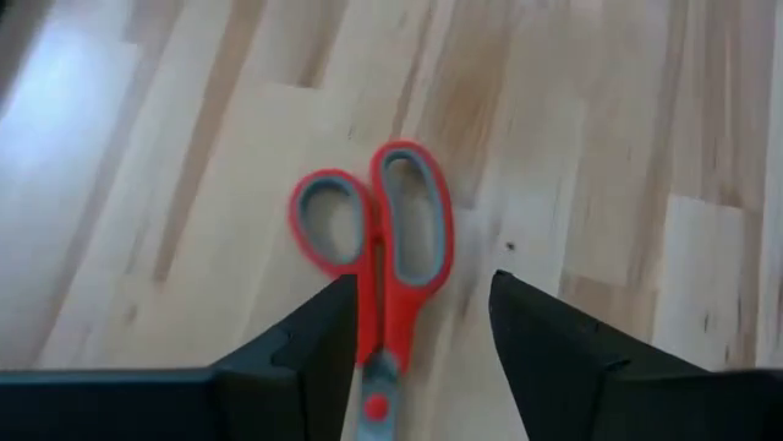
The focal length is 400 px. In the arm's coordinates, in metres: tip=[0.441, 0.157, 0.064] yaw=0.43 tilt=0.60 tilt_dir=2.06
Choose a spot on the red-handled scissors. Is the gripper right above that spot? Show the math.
Red-handled scissors: at (384, 330)
Going straight down, the gripper lands at: (424, 304)
Gap right in the image ≈ -0.017 m
Gap up in the image ≈ -0.011 m
Image right, in the arm's axes = (cos(yaw), sin(yaw)) = (cos(0.43), sin(0.43)) = (0.909, 0.417)
Image up, in the arm's axes = (-sin(yaw), cos(yaw)) = (-0.417, 0.909)
Move = gap right × image right + gap up × image up = -0.017 × (0.909, 0.417) + (-0.011) × (-0.417, 0.909) = (-0.011, -0.017) m
New position = tip + move = (0.441, 0.157) + (-0.011, -0.017) = (0.430, 0.140) m
Length of the move = √((-0.011)² + (-0.017)²) = 0.02025 m
Lined up (within 0.02 m)? 0.02025 ≥ 0.02, so no
